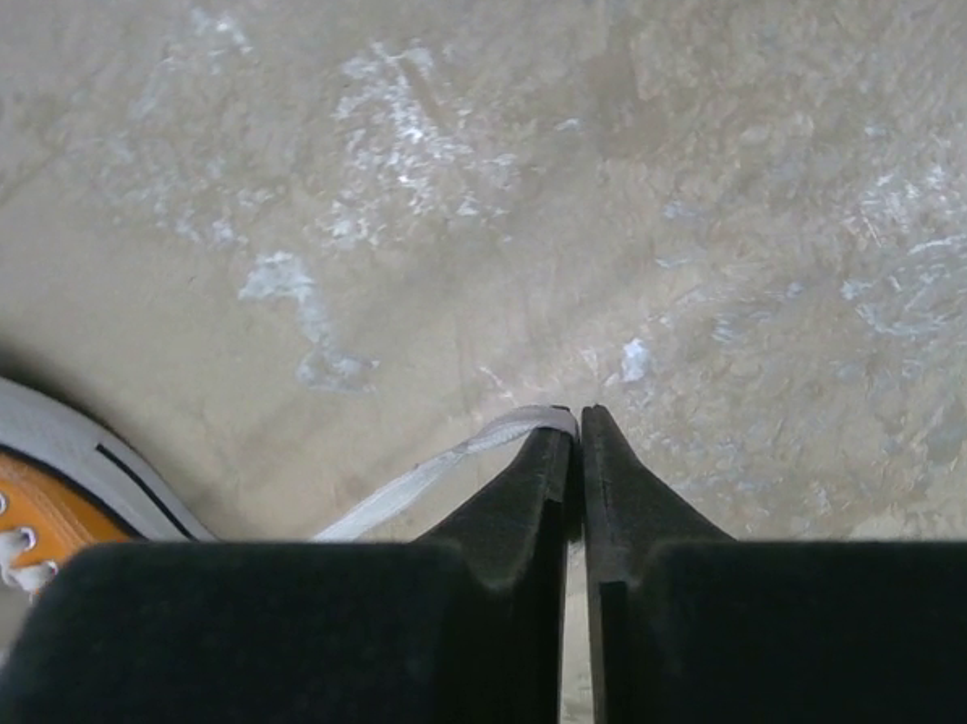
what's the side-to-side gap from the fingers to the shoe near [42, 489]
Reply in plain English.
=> The lateral shift required before the jaws line up with the shoe near [42, 489] is 21.0 centimeters to the left.
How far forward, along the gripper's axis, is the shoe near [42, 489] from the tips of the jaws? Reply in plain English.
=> Along the gripper's pointing direction, the shoe near [42, 489] lies ahead of the fingertips by 4.5 centimeters.
